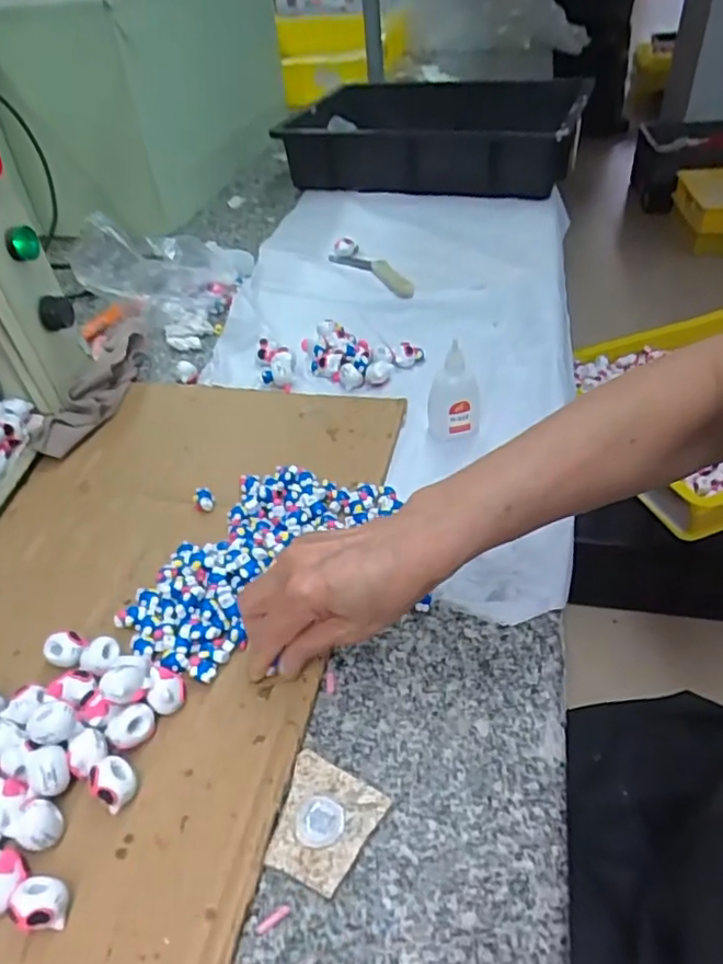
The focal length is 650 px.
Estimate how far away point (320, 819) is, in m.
0.338
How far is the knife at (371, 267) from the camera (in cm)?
81.0
